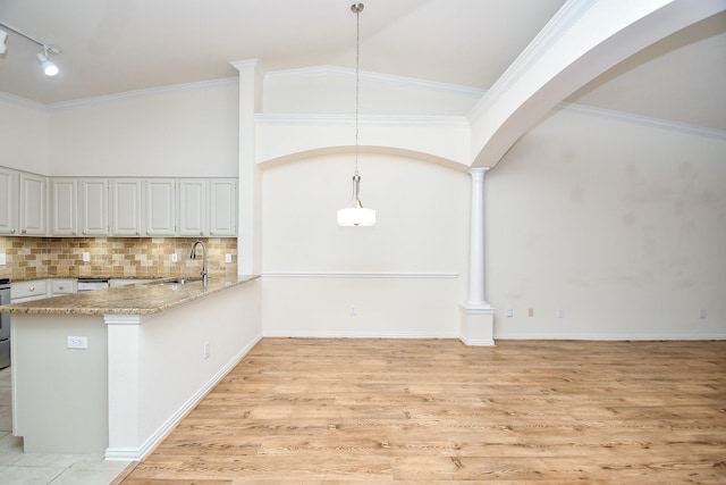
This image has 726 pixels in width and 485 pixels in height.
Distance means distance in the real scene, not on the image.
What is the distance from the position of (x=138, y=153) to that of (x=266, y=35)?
2.58 metres

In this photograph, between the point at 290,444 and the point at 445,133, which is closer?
the point at 290,444

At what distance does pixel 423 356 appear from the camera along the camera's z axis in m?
4.24

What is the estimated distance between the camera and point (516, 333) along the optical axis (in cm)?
502

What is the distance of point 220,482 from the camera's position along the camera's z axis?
2.01 meters

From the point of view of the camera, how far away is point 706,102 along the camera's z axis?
4359 mm

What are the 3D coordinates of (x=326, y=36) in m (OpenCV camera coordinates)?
(-0.44, -2.44, 4.14)

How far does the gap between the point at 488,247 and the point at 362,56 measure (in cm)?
313

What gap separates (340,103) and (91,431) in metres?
4.48

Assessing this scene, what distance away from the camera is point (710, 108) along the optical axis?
4.47 metres

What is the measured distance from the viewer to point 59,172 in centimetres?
501

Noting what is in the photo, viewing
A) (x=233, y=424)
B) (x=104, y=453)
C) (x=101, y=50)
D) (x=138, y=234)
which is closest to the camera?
(x=104, y=453)

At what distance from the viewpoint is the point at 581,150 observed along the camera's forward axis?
498 centimetres

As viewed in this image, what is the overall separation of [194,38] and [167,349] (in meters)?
3.33

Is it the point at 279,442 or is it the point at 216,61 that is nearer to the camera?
the point at 279,442

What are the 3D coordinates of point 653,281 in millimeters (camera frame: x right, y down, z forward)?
(4193, 556, 5020)

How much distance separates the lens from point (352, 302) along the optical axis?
5.03 m

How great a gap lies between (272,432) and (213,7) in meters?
3.82

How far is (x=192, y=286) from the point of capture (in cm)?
329

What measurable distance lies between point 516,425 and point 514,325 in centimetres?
259

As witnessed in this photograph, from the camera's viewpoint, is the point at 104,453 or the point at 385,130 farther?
the point at 385,130

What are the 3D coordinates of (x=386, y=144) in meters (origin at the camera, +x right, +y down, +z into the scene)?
(0.31, -1.31, 4.67)

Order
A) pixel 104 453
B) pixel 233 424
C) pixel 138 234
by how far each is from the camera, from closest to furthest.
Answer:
1. pixel 104 453
2. pixel 233 424
3. pixel 138 234
